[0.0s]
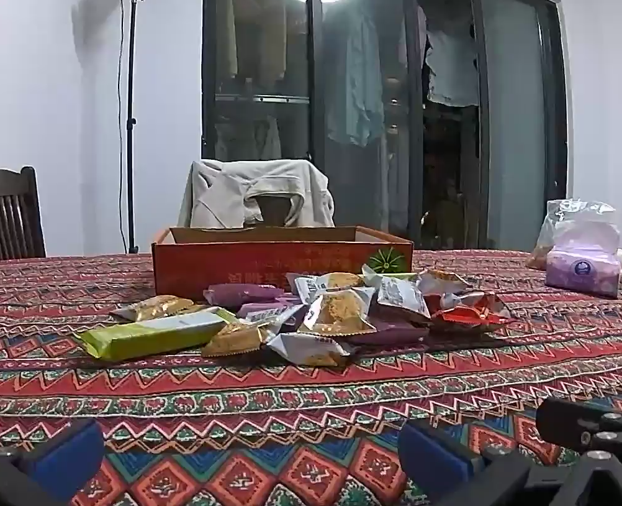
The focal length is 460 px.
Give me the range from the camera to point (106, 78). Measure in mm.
1930
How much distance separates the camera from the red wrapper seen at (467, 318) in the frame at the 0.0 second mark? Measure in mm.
403
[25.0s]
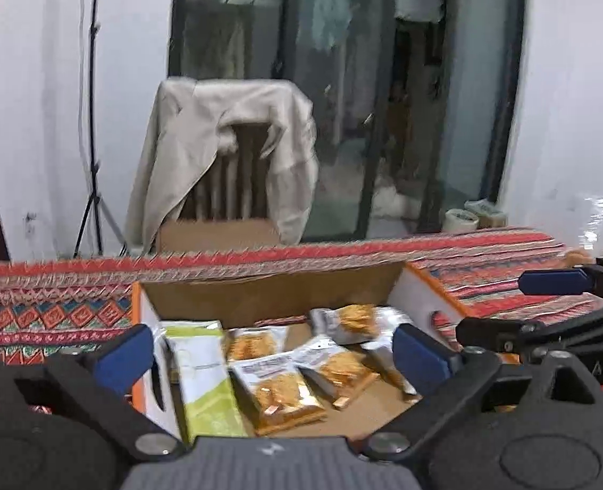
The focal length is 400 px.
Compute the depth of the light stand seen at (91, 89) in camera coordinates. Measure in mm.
1256
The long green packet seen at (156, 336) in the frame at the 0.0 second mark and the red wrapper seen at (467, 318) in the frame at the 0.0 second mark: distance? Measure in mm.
272
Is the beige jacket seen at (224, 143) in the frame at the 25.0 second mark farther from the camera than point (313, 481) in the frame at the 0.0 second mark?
Yes
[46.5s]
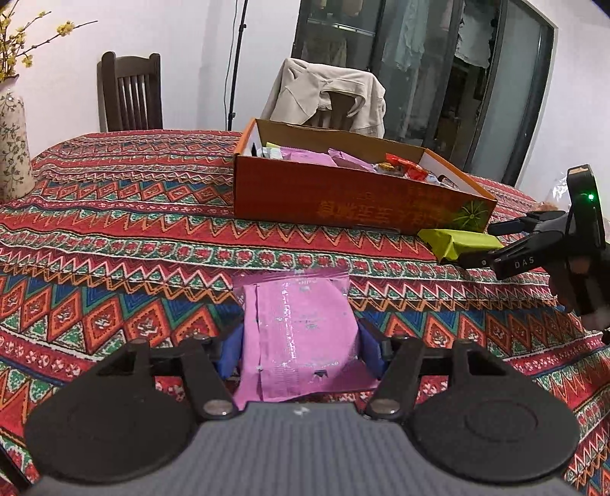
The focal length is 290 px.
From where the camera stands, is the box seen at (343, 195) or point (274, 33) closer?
box seen at (343, 195)
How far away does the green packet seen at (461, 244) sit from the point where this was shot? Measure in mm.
281
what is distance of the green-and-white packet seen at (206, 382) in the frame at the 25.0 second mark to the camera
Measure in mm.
319
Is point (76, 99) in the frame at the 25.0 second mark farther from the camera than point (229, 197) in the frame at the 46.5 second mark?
Yes
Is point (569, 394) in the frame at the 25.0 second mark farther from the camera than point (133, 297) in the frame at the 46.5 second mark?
No
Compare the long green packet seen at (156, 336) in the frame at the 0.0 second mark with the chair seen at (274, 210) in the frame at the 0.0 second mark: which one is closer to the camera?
long green packet
